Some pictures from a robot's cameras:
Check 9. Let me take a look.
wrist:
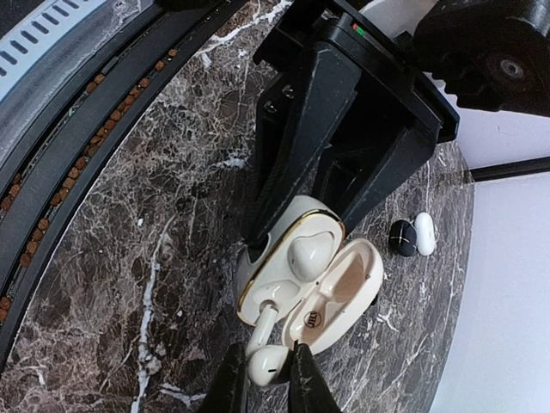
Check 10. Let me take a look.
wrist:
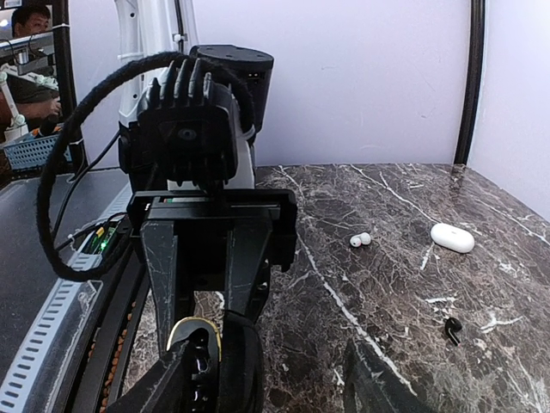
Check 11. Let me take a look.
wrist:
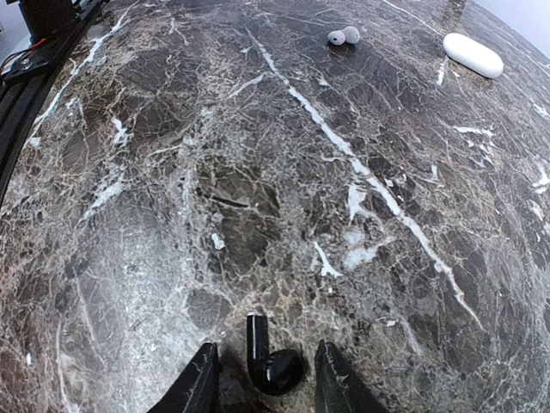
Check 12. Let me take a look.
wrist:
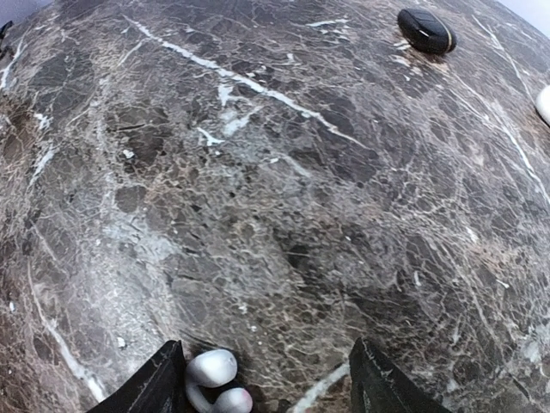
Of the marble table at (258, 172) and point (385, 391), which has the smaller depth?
point (385, 391)
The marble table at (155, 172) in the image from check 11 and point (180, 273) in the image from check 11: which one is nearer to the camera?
point (180, 273) in the image from check 11
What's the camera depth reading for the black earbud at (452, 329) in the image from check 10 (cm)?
23.0
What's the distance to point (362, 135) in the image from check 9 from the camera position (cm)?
13.9
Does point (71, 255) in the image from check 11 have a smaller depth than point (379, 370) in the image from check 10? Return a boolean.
false
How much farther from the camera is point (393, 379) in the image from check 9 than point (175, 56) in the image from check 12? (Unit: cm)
17.4
